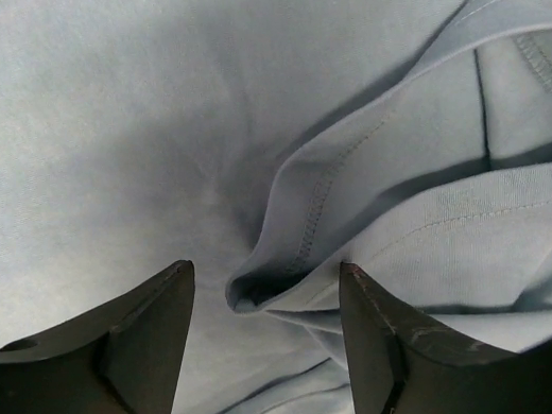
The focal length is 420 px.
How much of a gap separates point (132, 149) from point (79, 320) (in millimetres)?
70

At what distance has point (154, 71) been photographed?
0.445ft

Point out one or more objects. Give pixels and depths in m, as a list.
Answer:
- folded hem (298, 242): 0.150 m

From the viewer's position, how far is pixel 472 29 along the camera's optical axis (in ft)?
0.431

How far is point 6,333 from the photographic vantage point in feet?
0.559

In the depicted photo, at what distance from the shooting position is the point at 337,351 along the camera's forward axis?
0.582 feet

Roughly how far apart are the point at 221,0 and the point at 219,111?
34 millimetres

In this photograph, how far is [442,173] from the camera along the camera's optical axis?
0.163 meters

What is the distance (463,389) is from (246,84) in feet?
0.387

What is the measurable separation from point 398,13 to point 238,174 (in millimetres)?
77

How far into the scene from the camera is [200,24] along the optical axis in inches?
5.18

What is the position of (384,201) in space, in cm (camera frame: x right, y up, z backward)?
(4.2, 0.2, -16.1)

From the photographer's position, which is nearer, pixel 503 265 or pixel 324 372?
pixel 503 265

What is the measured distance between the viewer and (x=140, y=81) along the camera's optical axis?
136 millimetres

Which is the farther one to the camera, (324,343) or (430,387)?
(324,343)

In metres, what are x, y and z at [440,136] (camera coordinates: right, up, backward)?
(0.062, 0.026, -0.157)

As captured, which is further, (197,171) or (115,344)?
(197,171)

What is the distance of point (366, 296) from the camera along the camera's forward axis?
105 mm
